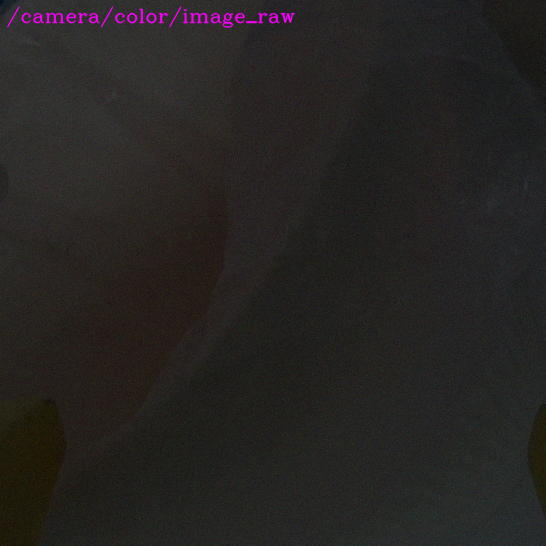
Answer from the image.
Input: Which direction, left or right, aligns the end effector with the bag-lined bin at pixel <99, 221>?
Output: Left
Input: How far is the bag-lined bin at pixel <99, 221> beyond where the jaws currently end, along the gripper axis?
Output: About 0.225 metres
